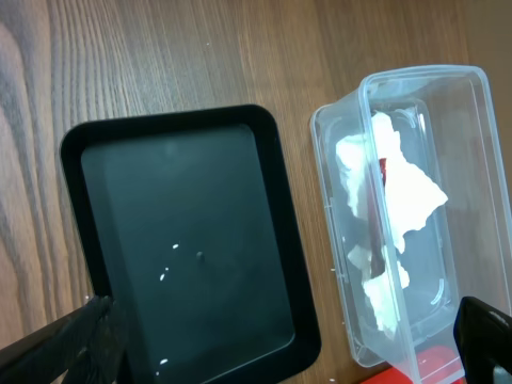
How far the fingers are from the black tray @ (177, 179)? Measure in millimeters. Just the number.

272

